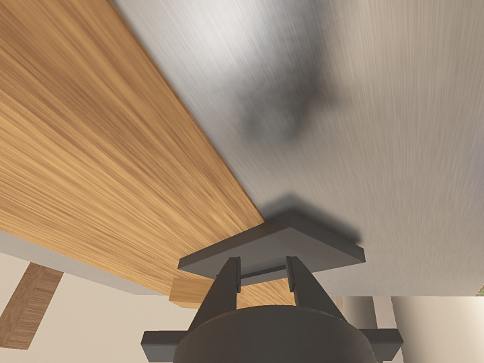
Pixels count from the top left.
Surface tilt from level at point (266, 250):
0 deg
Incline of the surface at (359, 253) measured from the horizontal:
90 deg
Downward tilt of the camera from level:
34 deg
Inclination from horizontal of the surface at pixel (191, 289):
90 deg
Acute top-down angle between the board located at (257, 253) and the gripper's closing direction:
51 deg
